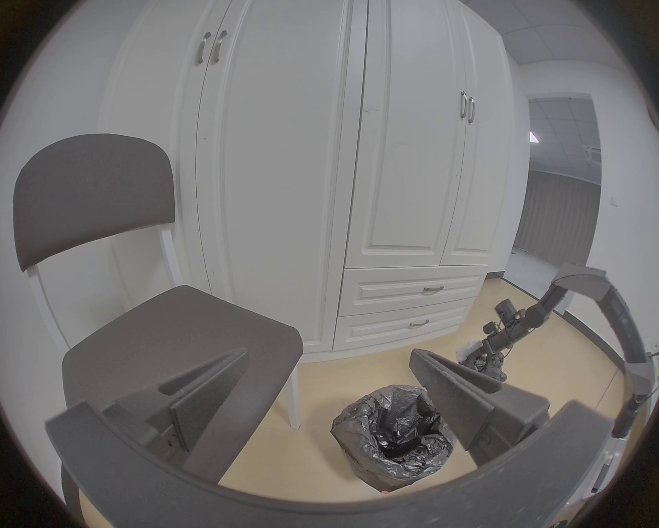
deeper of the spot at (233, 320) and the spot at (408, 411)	the spot at (408, 411)
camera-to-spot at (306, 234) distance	18.4 inches
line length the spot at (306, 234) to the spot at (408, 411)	21.4 inches
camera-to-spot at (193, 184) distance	13.6 inches
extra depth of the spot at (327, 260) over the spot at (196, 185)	6.4 inches
